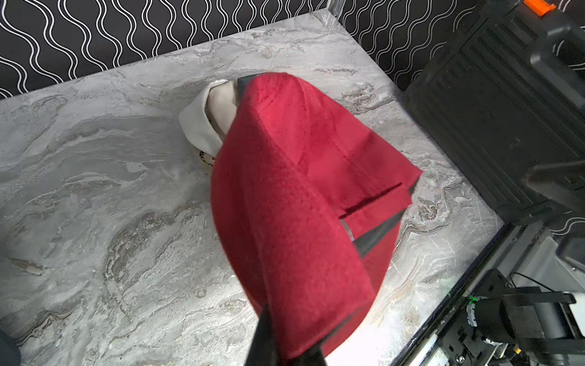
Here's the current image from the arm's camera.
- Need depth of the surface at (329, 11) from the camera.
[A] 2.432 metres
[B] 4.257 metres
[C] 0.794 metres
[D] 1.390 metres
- C
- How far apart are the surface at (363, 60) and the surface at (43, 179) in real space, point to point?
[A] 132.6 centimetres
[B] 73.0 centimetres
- B
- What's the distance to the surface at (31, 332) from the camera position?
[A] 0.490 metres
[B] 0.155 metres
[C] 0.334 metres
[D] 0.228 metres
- C
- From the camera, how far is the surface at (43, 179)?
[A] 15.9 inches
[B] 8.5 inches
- A
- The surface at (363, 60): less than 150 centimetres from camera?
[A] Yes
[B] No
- A
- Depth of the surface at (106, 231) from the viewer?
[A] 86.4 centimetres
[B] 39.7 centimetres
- B
